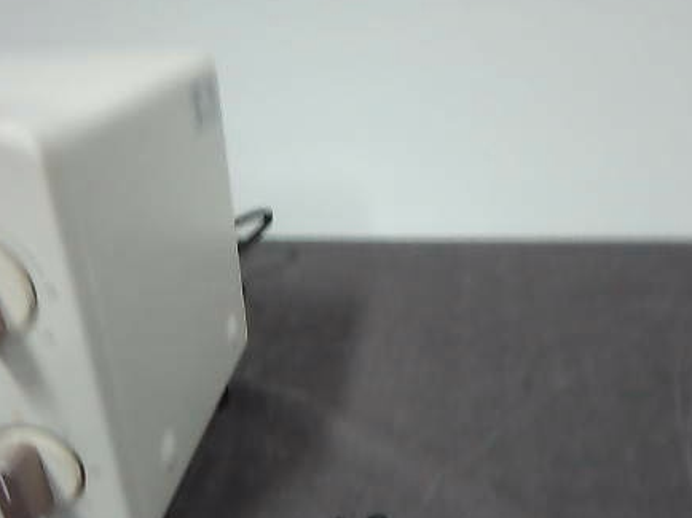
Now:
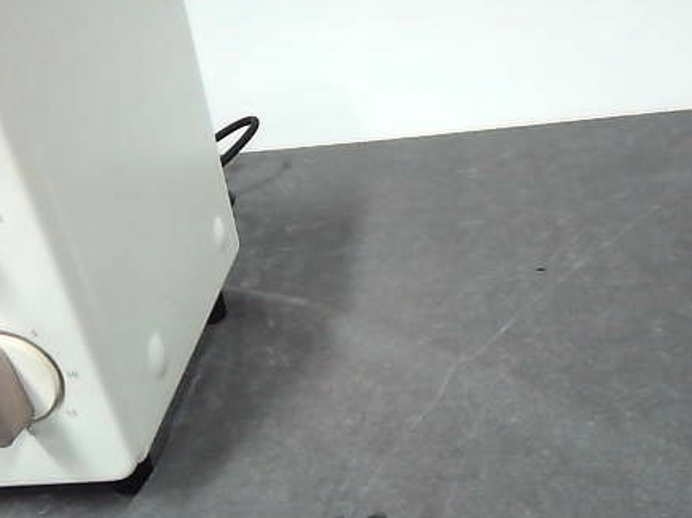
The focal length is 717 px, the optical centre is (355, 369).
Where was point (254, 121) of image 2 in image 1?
[269, 214]
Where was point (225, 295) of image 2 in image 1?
[230, 385]
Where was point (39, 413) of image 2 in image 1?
[57, 502]
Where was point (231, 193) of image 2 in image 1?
[244, 282]
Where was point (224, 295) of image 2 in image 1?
[229, 386]
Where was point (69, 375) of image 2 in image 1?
[90, 471]
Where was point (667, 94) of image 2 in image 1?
[652, 223]
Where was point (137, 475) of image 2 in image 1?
out of view
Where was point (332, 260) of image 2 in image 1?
[332, 356]
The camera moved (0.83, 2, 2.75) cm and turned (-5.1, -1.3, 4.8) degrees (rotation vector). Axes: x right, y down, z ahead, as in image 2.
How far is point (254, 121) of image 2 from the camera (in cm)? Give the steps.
Same point in image 1: (269, 214)
Lens distortion: small
Corrected for the turn = (269, 214) rotated by (5.1, 1.3, -4.8) degrees = (268, 154)
Shift in y = 154 - 121 = 33 px
Pixels from centre = 154 - 369 = -215 px
Depth = (focal length * move down - pixels from centre * move ahead) / shift = (717 * 2 - (-215) * 2.75) / 33 = (1434 - (-591.25)) / 33 = 2025.25 / 33 = 61.4 cm
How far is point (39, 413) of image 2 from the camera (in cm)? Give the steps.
Same point in image 1: (57, 502)
Lens distortion: small
Corrected for the turn = (57, 502) rotated by (5.1, 1.3, -4.8) degrees = (89, 459)
Shift in x = 89 - 39 = 50 px
Pixels from centre = 89 - 355 = -266 px
Depth = (focal length * move right - pixels from centre * move ahead) / shift = (717 * 0.83 - (-266) * 2.75) / 50 = (595.11 - (-731.5)) / 50 = 1326.61 / 50 = 26.5 cm
